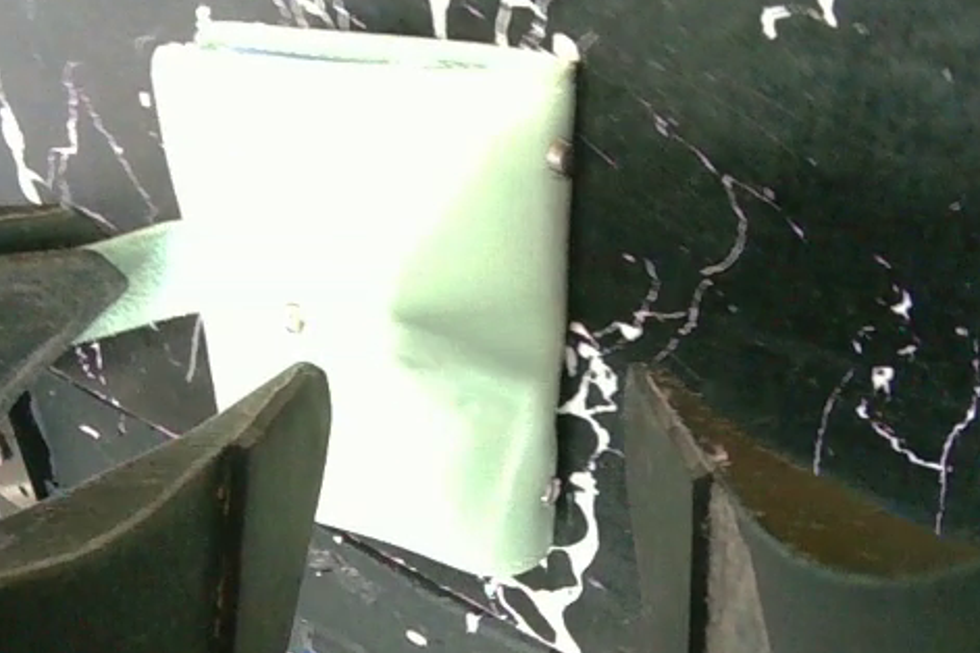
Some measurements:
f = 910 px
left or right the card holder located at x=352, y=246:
Left.
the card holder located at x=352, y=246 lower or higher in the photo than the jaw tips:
Higher.
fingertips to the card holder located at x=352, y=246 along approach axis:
3.6 cm.
